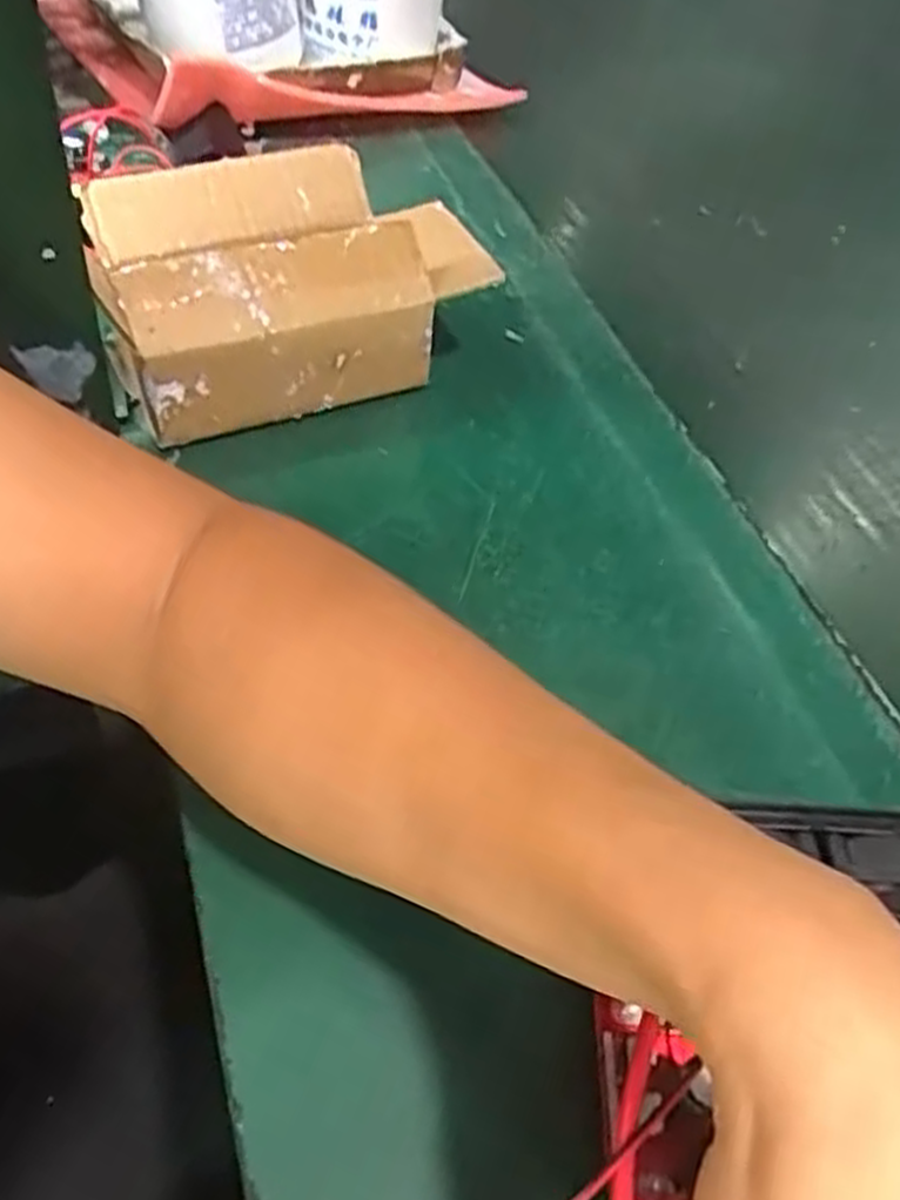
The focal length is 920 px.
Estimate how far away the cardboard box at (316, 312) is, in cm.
47.0
